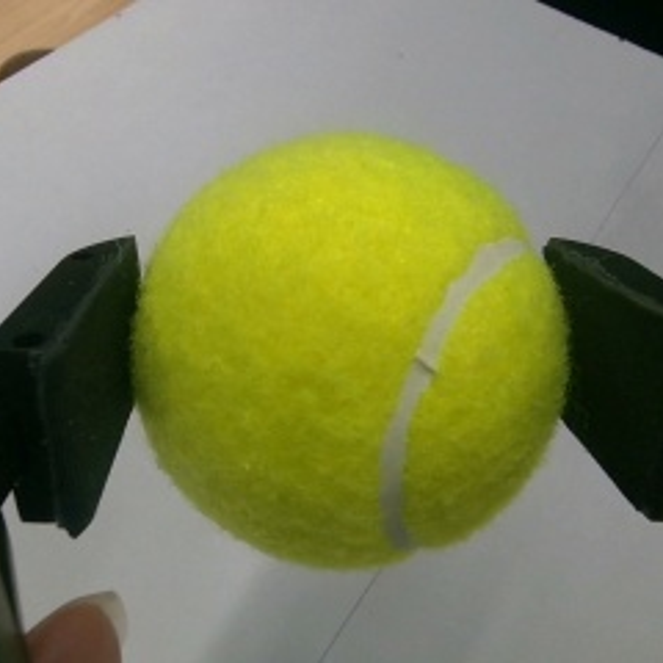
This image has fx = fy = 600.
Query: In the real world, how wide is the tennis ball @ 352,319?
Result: 6.6 cm
